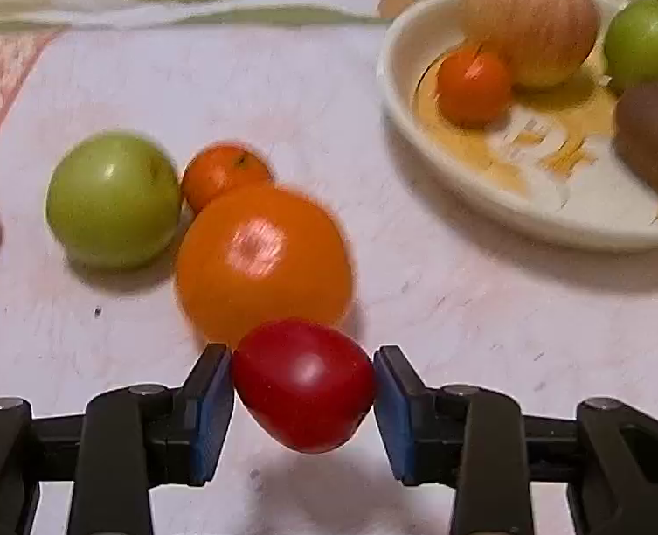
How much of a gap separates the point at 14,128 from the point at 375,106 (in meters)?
0.194

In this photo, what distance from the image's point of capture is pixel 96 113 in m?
0.325

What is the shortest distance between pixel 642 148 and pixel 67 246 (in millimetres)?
250

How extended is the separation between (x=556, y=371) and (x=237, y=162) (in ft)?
0.482

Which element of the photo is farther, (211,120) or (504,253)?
(211,120)

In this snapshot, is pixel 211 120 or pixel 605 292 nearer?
pixel 605 292

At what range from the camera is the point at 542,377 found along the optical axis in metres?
0.227

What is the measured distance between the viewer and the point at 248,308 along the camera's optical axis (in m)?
0.205

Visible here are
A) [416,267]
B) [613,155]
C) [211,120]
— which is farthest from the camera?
[211,120]

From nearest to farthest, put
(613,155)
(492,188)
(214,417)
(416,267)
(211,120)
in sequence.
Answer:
(214,417) → (492,188) → (416,267) → (613,155) → (211,120)

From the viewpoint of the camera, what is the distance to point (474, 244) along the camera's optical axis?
26.6 centimetres

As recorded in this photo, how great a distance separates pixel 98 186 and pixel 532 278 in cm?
17.3

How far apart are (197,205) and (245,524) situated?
12.5 cm

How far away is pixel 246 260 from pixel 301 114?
13.5cm

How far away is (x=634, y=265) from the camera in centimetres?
25.7

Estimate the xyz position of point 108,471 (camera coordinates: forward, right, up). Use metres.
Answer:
(0.076, -0.027, -0.026)

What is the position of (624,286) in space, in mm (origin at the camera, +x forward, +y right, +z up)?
(251, 122, -10)

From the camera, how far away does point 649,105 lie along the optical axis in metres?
0.267

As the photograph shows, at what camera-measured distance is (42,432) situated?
0.315ft

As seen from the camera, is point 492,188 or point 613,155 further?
point 613,155

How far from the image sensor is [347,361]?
133 millimetres

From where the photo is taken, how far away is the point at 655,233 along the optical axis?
0.736 ft

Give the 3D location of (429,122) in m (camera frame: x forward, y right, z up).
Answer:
(0.306, 0.049, 0.069)
